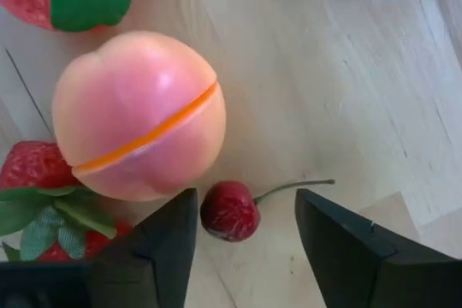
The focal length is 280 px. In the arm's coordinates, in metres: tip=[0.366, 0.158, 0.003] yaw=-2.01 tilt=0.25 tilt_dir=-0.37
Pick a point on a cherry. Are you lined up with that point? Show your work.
Cherry: at (230, 210)
Going straight down, the gripper lands at: (253, 200)
Gap right in the image ≈ -0.009 m
Gap up in the image ≈ -0.002 m
Image right, in the arm's axes = (cos(yaw), sin(yaw)) = (cos(-2.01), sin(-2.01)) = (-0.425, -0.905)
Image up, in the arm's axes = (-sin(yaw), cos(yaw)) = (0.905, -0.425)
Move = gap right · image right + gap up · image up = -0.009 · (-0.425, -0.905) + (-0.002) · (0.905, -0.425) = (0.002, 0.009) m
Goal = tip + move = (0.366, 0.158) + (0.002, 0.009) = (0.368, 0.167) m
Distance to move = √(0.002² + 0.009²) = 0.009 m
Lined up (within 0.02 m)? 0.009 < 0.02, so yes
